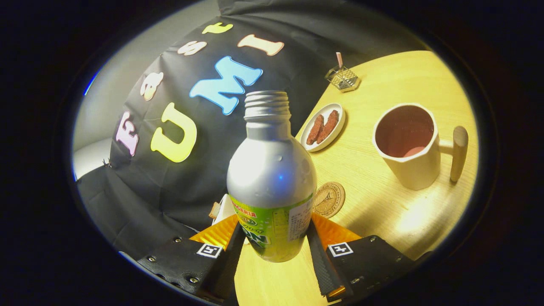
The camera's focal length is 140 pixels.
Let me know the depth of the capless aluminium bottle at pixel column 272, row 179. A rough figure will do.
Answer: ~7 centimeters
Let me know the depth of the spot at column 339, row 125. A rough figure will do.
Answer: ~33 centimeters
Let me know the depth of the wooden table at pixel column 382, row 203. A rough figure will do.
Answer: ~15 centimeters
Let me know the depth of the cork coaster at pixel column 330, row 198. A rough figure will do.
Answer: ~25 centimeters
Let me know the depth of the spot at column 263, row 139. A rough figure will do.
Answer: ~8 centimeters
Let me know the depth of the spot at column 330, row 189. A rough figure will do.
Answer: ~26 centimeters
